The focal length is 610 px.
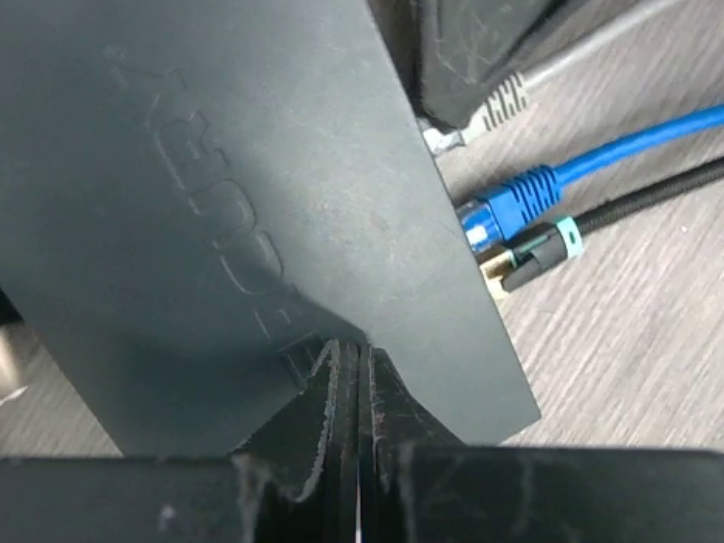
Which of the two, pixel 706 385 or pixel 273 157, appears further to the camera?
pixel 706 385

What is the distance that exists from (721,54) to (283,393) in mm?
171

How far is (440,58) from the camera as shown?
0.139 metres

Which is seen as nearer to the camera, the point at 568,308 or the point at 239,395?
the point at 239,395

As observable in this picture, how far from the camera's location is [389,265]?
0.485 ft

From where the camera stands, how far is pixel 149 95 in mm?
128

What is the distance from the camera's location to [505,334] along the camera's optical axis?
16.0 centimetres

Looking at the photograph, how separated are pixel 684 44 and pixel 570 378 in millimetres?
112

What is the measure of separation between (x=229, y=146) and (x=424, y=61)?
0.159ft

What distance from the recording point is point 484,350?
159 millimetres

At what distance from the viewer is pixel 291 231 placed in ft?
0.461

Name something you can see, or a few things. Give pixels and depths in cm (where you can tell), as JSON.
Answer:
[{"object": "blue plug", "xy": [508, 203], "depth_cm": 17.1}, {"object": "grey plug", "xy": [500, 102]}, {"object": "black plug", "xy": [536, 249], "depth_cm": 17.6}]

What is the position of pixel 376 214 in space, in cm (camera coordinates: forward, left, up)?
(14.4, -0.4, 1.4)

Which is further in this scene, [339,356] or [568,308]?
[568,308]

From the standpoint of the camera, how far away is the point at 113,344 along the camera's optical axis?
137 mm

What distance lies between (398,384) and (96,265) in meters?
0.071

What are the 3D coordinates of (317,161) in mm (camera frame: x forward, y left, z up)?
(139, 10, 25)

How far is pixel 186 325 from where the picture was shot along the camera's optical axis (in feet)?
0.459
